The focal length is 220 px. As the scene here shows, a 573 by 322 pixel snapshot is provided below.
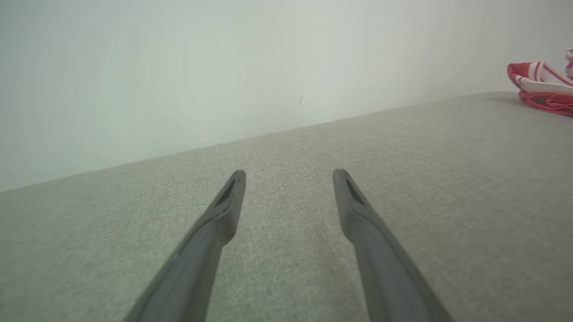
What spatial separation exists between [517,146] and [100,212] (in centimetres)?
38.6

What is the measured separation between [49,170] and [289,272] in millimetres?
498

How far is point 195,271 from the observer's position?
65 mm

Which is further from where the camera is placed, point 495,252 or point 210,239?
point 495,252

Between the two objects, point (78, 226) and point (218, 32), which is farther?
point (218, 32)

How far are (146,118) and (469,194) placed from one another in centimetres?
45.9

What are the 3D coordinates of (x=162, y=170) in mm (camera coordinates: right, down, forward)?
(-127, 0, 225)

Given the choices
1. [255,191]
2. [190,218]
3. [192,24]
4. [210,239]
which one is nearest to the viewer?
[210,239]

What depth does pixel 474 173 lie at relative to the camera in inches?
6.79

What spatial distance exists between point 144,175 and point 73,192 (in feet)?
0.227

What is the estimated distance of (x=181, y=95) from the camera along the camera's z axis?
0.386 m

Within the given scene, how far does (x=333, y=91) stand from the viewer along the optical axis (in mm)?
481

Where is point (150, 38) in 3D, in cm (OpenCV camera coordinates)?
(-21.1, -20.7, 33.4)

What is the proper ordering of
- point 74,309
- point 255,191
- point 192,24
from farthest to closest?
point 192,24 → point 255,191 → point 74,309

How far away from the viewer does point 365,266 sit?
2.91 inches

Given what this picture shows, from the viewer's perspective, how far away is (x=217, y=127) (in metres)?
0.435

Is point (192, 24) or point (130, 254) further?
point (192, 24)

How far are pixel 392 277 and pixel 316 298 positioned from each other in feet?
0.173

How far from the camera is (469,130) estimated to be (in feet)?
0.797

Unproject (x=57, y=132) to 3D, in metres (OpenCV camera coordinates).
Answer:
(-0.380, -0.064, 0.348)

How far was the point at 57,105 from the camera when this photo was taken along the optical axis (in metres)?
0.332

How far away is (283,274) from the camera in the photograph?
11.3cm

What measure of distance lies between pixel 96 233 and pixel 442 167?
0.901 feet
